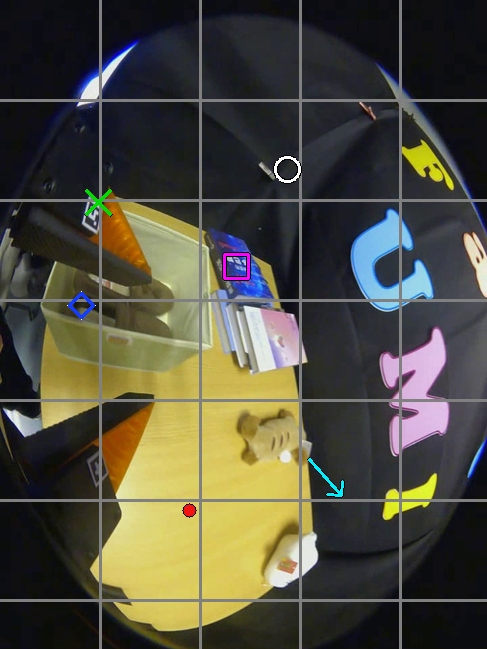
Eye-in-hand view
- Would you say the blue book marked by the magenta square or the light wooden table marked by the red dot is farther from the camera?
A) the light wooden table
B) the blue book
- B
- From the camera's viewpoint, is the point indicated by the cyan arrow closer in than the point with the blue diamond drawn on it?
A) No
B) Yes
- A
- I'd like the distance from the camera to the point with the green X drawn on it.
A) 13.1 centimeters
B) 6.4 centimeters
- B
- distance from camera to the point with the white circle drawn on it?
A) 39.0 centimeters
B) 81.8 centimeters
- B
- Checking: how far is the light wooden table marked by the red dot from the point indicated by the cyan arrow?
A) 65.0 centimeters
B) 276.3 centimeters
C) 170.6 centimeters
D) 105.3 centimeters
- A
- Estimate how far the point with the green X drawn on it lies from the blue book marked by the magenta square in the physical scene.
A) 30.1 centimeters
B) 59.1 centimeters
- B
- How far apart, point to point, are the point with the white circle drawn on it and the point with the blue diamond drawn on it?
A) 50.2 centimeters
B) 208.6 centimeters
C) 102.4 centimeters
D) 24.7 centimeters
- C
